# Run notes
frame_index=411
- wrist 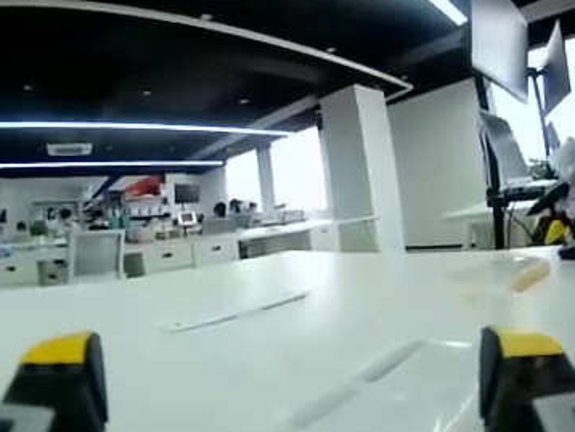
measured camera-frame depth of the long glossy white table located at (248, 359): 1.3 feet
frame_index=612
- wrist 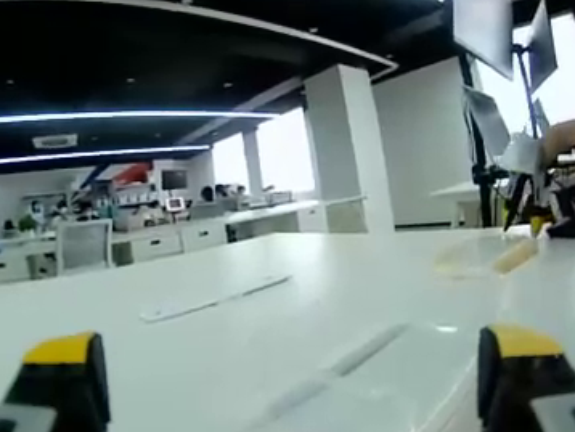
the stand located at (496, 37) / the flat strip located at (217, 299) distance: 3.8 feet
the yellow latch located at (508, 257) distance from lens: 1.6 feet
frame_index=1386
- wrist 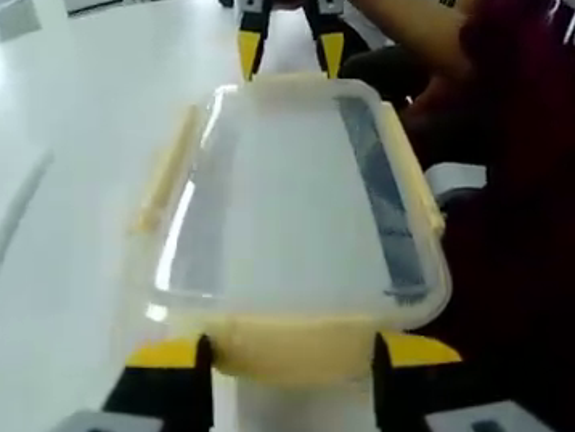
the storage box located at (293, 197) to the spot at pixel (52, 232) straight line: 0.6 feet
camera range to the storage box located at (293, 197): 0.6 feet
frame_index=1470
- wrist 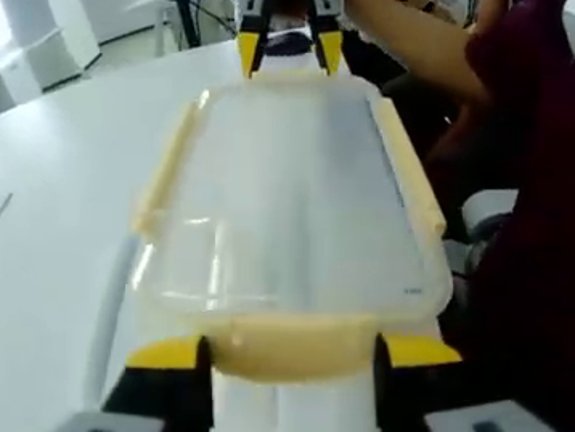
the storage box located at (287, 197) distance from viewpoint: 0.6 feet
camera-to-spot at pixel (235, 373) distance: 0.4 feet
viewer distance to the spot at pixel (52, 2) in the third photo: 9.4 feet
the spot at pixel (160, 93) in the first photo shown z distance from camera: 14.2 feet
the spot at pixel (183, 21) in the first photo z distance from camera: 8.2 feet
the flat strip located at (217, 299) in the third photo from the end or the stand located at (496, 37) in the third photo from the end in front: The flat strip
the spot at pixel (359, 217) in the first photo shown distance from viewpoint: 15.6 feet
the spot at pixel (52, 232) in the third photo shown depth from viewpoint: 0.7 feet
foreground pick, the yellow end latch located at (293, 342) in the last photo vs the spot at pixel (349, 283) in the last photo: The yellow end latch located at (293, 342) in the last photo
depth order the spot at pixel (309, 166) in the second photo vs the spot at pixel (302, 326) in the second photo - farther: The spot at pixel (309, 166) in the second photo
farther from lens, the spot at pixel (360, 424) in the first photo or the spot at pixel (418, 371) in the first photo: The spot at pixel (418, 371) in the first photo
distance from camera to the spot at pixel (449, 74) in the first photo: 15.4 feet
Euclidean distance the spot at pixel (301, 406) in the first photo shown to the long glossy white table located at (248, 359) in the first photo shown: 0.5 feet
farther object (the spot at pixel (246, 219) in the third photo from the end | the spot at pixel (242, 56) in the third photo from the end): The spot at pixel (242, 56) in the third photo from the end
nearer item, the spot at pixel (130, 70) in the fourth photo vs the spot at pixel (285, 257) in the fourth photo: The spot at pixel (285, 257) in the fourth photo
